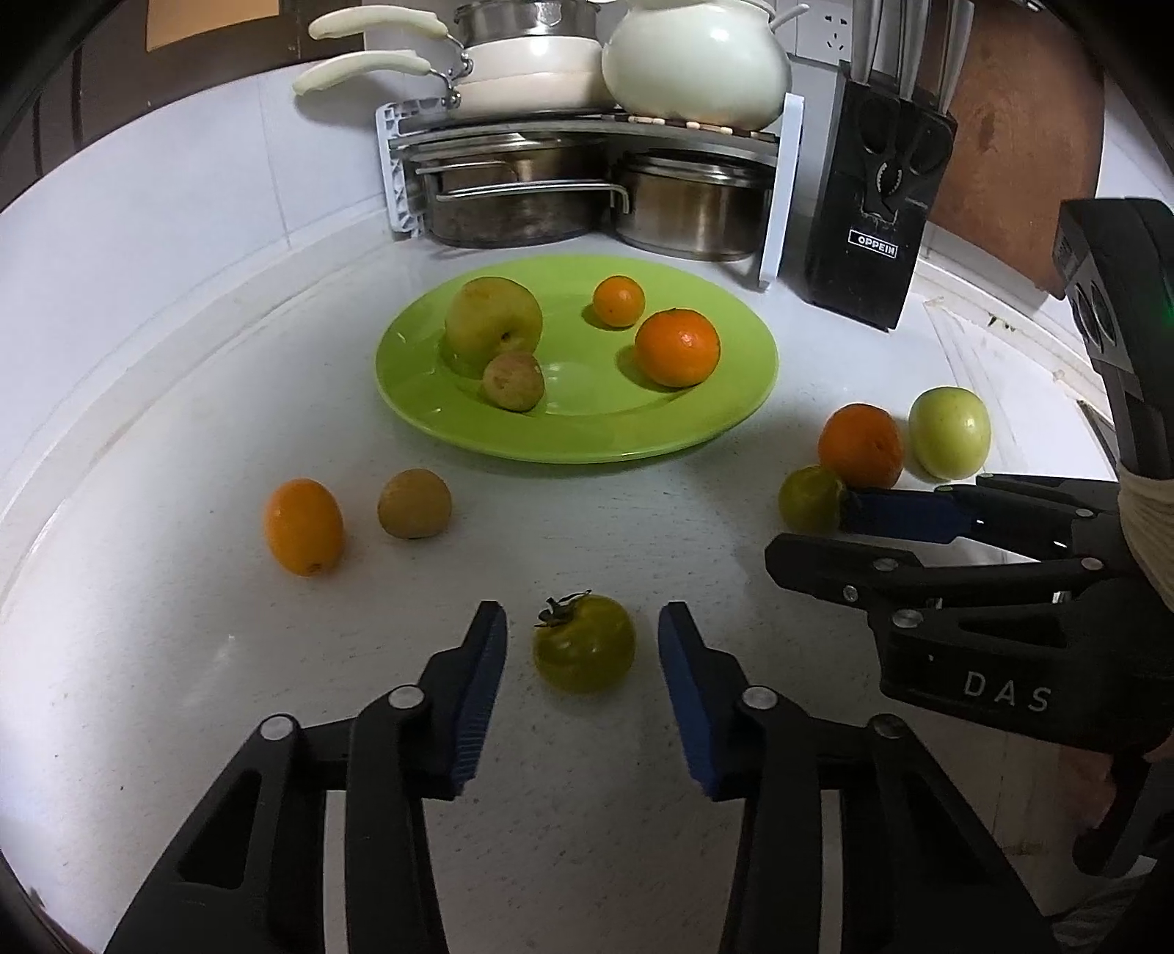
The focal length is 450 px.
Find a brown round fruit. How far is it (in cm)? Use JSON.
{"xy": [413, 503], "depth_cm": 15.0}
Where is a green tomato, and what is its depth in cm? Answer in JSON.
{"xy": [584, 652], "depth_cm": 11.4}
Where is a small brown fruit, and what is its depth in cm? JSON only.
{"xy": [514, 380], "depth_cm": 18.5}
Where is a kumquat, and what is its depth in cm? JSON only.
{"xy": [303, 525], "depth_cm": 13.6}
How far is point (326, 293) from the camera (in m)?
0.335
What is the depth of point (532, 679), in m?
0.129
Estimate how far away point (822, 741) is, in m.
0.063
